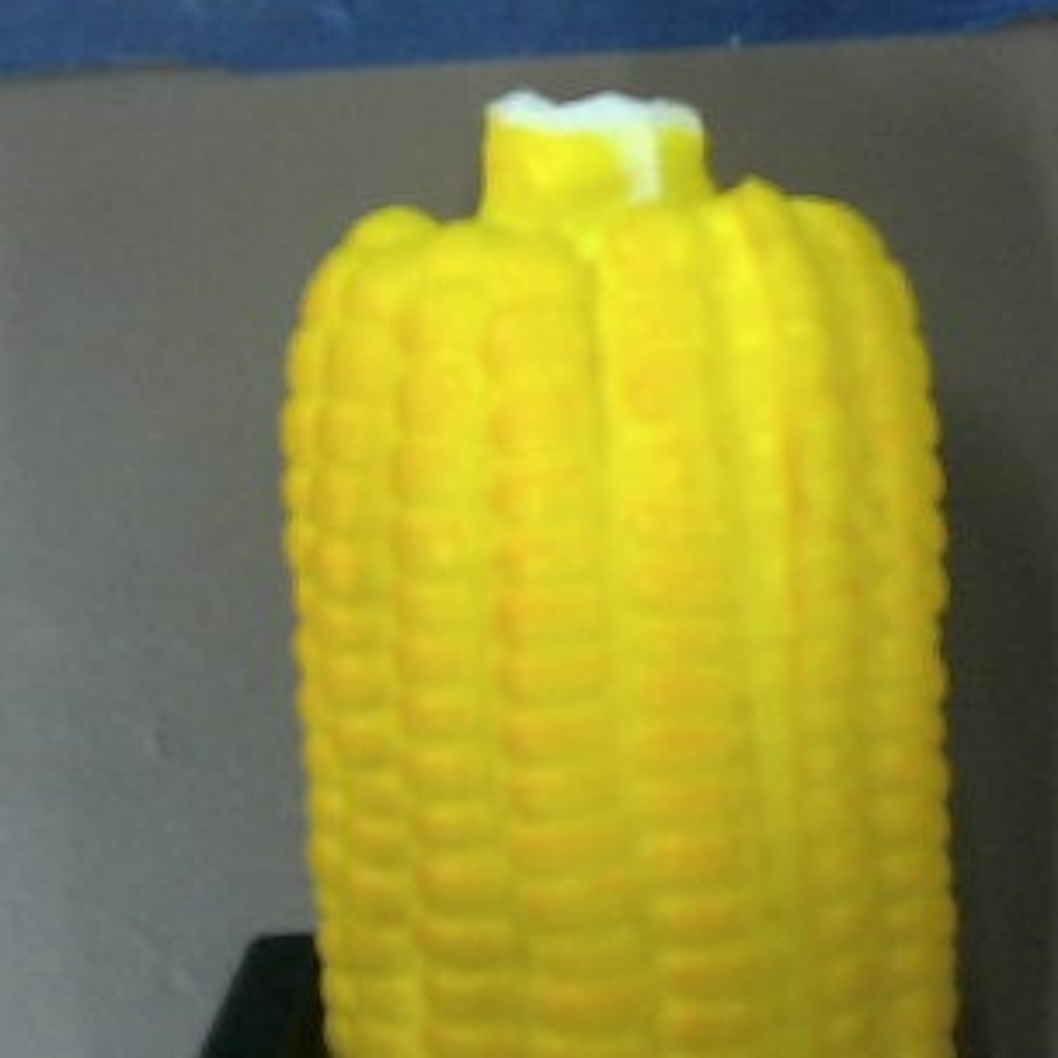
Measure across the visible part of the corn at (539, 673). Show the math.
Real span ~ 4.9 cm
Edges: (298, 679), (945, 665)
Span in pixels = sqrt((945 - 298)**2 + (679 - 665)**2) = 647 px
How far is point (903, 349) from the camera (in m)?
0.118
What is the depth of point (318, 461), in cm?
11.7
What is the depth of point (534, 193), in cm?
11.8
